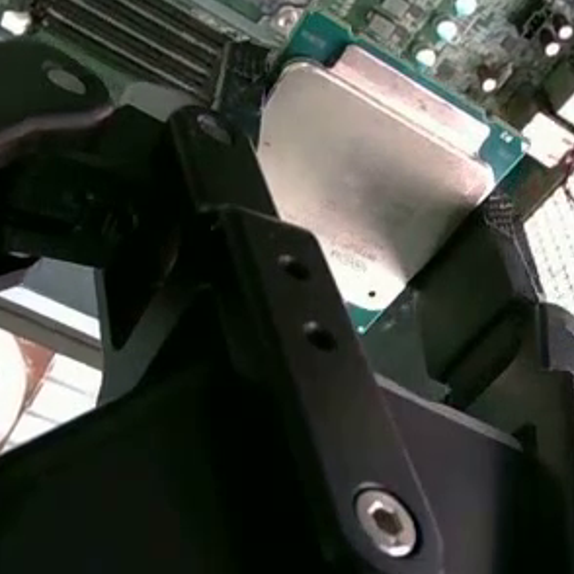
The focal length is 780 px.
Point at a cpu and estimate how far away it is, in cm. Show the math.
Position in the image: (368, 168)
Edges: (273, 82), (444, 237)
Size in the image = sqrt((444 - 273)^2 + (237 - 82)^2) = 231 px
Physical size: about 4.4 cm
Depth = focal length * physical size / size in the image = 780 * 4.4 / 231 = 14.9 cm
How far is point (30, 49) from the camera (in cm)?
10.9
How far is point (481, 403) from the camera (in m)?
0.125
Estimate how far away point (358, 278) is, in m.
0.154
